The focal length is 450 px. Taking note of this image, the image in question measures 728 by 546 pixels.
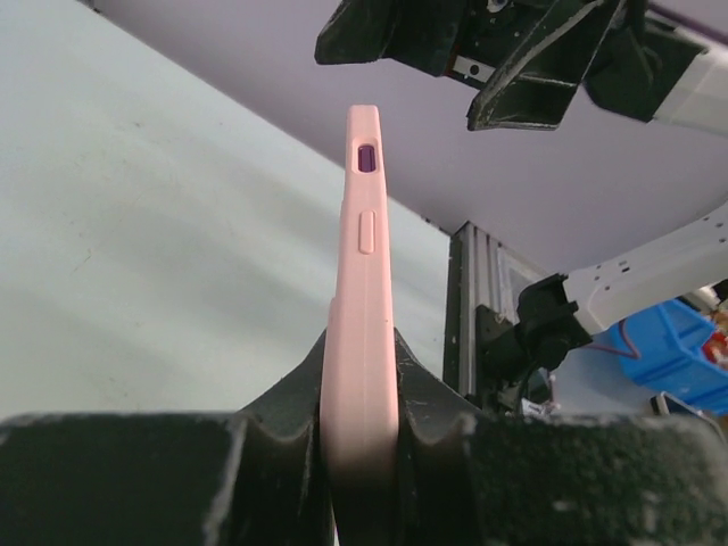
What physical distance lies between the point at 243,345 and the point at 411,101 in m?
0.481

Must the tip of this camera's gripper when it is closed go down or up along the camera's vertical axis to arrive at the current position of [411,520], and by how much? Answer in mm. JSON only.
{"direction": "down", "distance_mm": 18}

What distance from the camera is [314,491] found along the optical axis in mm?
63

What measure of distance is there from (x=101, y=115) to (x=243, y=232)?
213 mm

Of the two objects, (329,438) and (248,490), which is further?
(329,438)

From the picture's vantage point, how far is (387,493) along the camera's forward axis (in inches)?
2.65

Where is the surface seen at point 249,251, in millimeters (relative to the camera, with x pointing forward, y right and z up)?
(500, -133, 28)

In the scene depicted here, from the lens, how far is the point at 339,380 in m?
0.071

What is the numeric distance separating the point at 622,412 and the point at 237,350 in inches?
25.04

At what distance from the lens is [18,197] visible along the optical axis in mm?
393

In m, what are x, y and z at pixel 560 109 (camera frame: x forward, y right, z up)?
(0.240, 0.104, 0.090)

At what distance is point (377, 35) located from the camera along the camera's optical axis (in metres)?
0.268

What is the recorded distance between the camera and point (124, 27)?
2.256ft

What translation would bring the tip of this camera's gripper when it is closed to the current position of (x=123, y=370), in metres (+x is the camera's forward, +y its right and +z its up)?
(0.201, -0.192, -0.057)

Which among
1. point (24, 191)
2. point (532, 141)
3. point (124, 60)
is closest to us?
point (24, 191)

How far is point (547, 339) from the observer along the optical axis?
0.507m

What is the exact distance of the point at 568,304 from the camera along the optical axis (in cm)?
49.8

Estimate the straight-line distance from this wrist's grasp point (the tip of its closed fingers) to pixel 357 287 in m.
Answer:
0.068

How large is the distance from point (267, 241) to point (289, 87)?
1.065 ft

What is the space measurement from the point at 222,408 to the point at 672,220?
0.799 m

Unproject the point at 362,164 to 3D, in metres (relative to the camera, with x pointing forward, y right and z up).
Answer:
(0.120, -0.002, 0.030)

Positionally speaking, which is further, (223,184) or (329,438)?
(223,184)

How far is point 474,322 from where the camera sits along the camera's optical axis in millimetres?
639

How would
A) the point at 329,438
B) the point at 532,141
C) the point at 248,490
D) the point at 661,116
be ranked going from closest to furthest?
the point at 248,490, the point at 329,438, the point at 661,116, the point at 532,141

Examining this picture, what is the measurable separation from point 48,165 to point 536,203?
0.709 m

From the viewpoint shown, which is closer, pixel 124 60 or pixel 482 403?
pixel 482 403

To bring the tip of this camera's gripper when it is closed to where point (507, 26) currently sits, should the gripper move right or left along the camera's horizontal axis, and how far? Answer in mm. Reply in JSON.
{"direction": "right", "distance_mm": 84}
